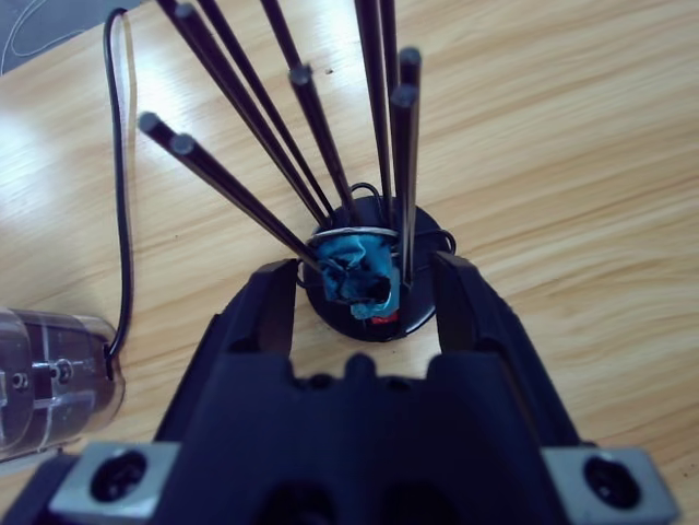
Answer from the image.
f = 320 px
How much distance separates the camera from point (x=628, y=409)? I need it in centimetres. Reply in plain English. The camera sees point (x=628, y=409) at a depth of 20.8 centimetres.
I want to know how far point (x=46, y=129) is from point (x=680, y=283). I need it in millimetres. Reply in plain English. The 3D distance between point (x=46, y=129) and point (x=680, y=283) comes to 573 millimetres.
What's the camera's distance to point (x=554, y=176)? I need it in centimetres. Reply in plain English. The depth of point (x=554, y=176) is 24.4 centimetres.
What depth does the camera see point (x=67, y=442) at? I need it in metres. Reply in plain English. The z-distance from the camera to point (x=67, y=442) is 0.247 metres.
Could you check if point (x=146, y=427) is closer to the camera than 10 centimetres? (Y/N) N
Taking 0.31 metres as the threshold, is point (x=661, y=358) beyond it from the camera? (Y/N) N
